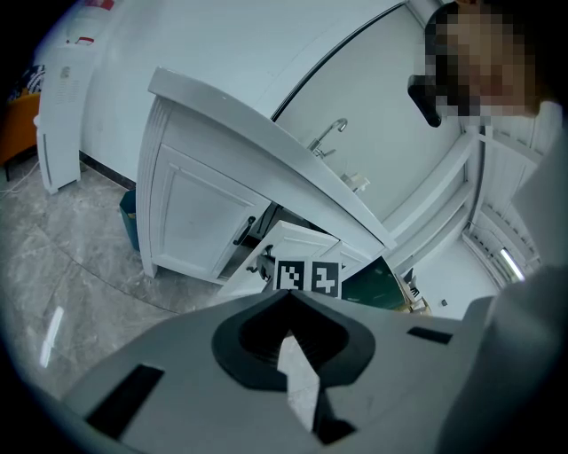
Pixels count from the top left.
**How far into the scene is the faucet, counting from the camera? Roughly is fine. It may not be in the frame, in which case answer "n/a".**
About 609 mm from the camera.

